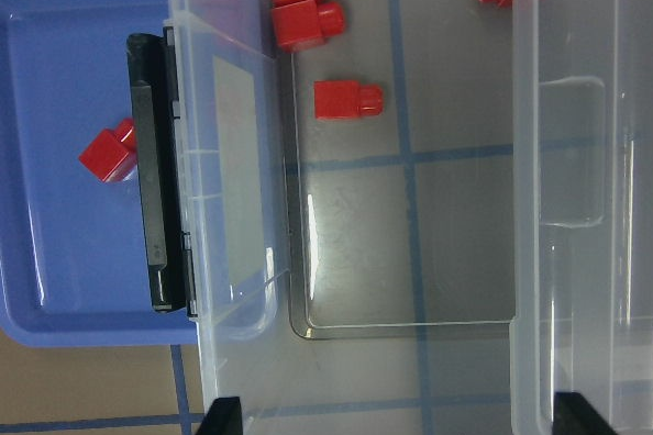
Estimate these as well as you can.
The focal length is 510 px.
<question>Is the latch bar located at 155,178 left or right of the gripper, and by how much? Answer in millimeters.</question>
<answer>Looks like 139 millimeters to the left.</answer>
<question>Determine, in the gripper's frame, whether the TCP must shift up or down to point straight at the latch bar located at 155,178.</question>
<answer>Go up.</answer>
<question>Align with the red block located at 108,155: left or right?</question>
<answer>Left.</answer>
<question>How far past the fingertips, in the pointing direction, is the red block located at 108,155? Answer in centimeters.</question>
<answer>29.0 centimeters more.</answer>
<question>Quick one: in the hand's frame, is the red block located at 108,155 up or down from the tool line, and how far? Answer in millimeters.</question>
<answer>Move the gripper 83 millimeters up.</answer>
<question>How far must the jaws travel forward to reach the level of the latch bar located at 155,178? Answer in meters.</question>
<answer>I'd say 0.167 meters.</answer>
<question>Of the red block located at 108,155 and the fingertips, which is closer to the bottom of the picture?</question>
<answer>The fingertips are closer to the bottom edge than the red block located at 108,155.</answer>
